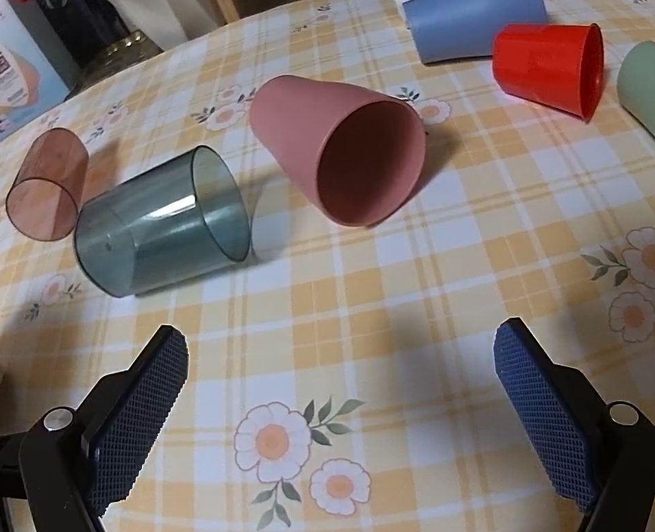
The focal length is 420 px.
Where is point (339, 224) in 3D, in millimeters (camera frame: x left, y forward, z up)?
(-7, 244, 24)

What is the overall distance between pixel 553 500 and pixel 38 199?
0.39 metres

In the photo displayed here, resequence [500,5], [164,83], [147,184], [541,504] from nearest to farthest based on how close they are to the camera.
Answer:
[541,504] < [147,184] < [500,5] < [164,83]

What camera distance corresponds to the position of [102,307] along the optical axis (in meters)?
0.26

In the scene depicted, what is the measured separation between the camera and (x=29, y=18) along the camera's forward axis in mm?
487

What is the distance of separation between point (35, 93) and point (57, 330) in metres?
0.58

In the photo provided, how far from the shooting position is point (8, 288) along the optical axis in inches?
12.36

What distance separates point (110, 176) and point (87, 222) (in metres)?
0.16

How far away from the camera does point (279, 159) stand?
9.14 inches

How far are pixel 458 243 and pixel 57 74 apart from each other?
715 millimetres

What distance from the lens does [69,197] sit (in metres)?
0.30

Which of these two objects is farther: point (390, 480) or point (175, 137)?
point (175, 137)

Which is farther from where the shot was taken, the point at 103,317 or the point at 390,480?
the point at 103,317

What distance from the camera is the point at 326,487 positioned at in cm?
16.8

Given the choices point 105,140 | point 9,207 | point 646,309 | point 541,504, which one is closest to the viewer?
point 541,504

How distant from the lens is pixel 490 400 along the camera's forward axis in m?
0.17

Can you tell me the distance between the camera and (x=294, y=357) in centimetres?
20.7

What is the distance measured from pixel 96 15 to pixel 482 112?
74.9cm

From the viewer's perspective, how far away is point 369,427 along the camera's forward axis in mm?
178

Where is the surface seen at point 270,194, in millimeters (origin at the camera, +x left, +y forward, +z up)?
(38, 274, 47)

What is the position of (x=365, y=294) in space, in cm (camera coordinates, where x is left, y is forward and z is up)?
(-1.9, 21.5, -1.5)

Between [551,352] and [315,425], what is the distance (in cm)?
11.2

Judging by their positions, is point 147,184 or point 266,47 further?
point 266,47
